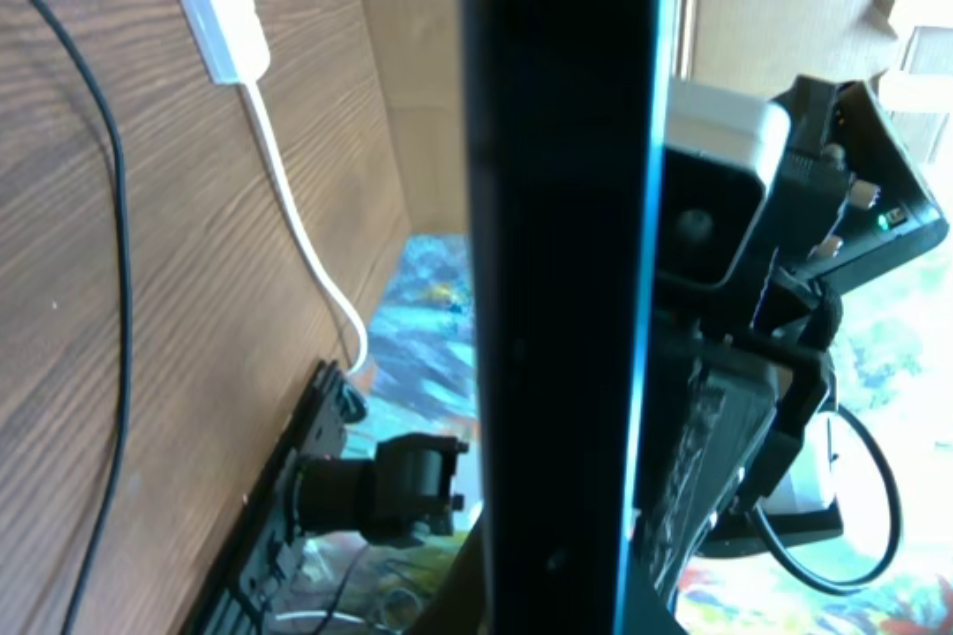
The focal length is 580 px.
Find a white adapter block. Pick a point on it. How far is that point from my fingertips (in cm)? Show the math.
Where the fingertips would meet: pixel (551, 521), depth ≈ 9.5 cm
White adapter block: pixel (228, 44), depth ≈ 42.1 cm
Ahead = object depth - fingertip depth = 42.1 - 9.5 = 32.6 cm
Right of the fingertips ≈ -24.3 cm
Down from the fingertips ≈ -23.7 cm
Straight-line distance = √(ahead² + right² + down²) = √(32.6² + (-24.3)² + (-23.7)²) = 47.1 cm
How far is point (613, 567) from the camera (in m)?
0.061
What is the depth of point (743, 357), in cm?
16.8
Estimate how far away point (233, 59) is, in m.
0.428
